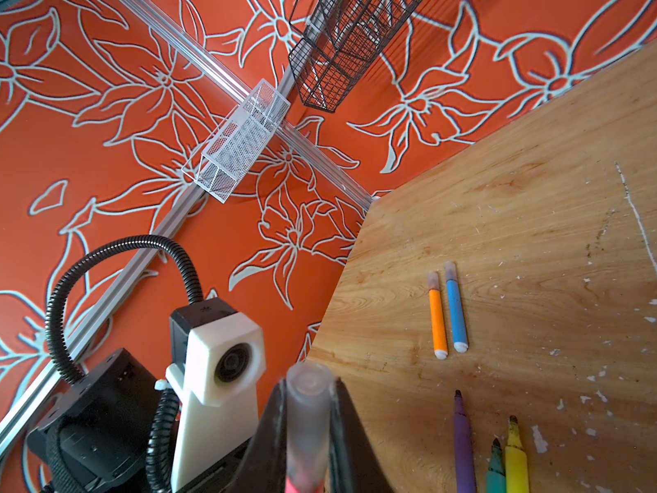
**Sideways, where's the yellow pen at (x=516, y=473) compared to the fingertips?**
17.2 centimetres to the right.

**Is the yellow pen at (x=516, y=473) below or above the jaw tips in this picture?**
Below.

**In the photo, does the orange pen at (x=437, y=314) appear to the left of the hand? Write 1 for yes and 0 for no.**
0

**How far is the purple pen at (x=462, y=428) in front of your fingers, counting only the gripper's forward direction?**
10.5 centimetres.

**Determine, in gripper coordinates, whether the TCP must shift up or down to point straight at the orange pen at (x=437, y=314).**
Down.

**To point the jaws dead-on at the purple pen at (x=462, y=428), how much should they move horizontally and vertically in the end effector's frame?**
15.7 centimetres to the right, then 19.8 centimetres down.

